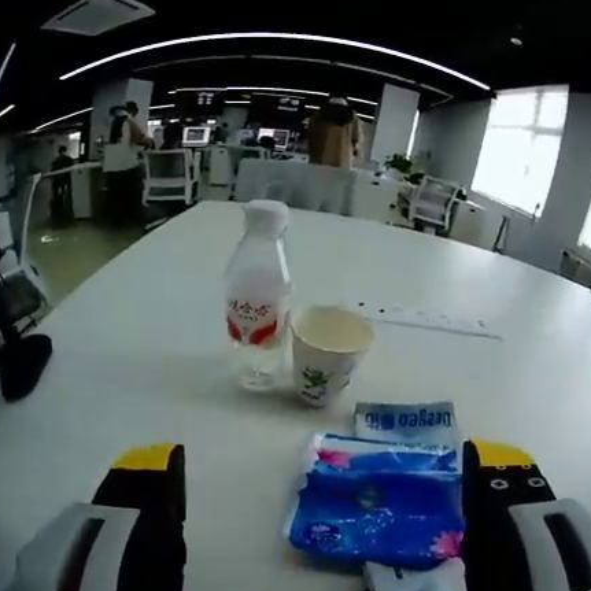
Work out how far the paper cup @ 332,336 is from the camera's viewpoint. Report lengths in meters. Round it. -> 0.27
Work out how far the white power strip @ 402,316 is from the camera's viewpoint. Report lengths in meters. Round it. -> 0.45
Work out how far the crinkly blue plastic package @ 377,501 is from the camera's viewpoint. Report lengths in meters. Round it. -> 0.17
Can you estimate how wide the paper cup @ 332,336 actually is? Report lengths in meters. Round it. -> 0.06
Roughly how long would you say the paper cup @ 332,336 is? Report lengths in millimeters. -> 87
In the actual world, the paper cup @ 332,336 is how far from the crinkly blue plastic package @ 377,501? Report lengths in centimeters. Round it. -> 15
